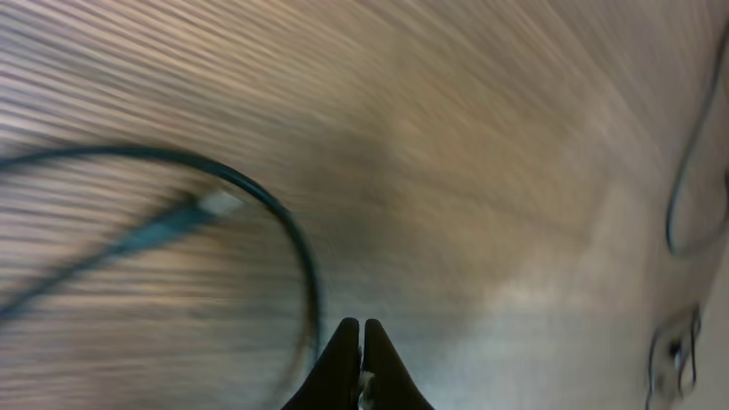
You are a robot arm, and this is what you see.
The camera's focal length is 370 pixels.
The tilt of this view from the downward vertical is 39 degrees.
